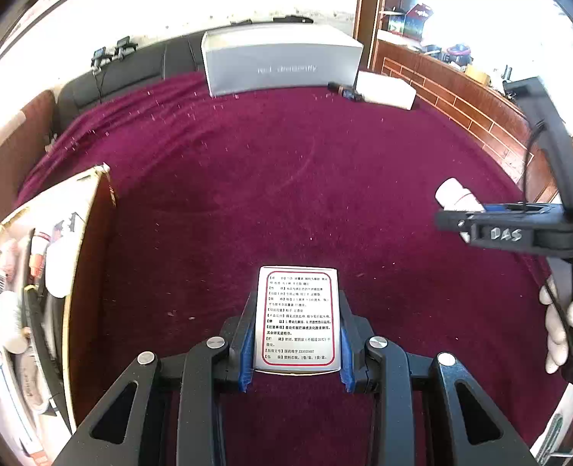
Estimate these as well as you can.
**Question:** Point to a small white carton, then give the depth in centimetres. If something is missing from the image, reply "n/a".
**Answer:** (296, 319), 9 cm

**Question:** Tell me how far it is between the surface at (277, 186) and the surface at (489, 286). Round it. Answer in a sentence.
**Answer:** I get 22 cm.

**Question:** Give a pixel on the dark red cloth, and its distance along the optical axis in centimetres. If something is missing from the image, reply "n/a".
**Answer:** (255, 171), 22 cm

